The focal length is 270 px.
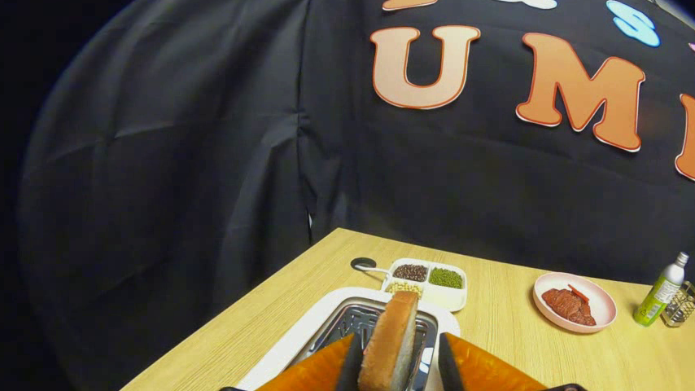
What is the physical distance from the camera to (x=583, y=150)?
46.9cm

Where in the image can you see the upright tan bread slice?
(388, 361)

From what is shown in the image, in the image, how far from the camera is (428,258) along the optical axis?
58.2 centimetres

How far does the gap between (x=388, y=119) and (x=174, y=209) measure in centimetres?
67.5

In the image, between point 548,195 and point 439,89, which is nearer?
point 548,195

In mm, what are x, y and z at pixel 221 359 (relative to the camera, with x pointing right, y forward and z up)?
(-192, 272, -243)

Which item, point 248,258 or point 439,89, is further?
point 248,258

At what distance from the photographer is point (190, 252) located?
0.658 meters

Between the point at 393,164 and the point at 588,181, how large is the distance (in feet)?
1.875

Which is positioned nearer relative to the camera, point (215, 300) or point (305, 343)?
point (305, 343)

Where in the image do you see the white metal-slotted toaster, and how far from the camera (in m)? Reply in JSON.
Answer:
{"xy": [362, 324], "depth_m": 0.185}

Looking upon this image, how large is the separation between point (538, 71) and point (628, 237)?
589mm

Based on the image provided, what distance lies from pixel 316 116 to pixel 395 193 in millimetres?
404

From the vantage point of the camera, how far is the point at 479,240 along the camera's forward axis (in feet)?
2.261

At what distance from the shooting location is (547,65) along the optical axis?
46.2cm

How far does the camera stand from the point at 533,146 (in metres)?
0.551

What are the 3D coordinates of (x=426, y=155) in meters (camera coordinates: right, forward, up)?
(0.221, 0.732, 0.133)

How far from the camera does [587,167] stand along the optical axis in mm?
473

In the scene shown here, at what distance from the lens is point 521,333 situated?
31.2 cm
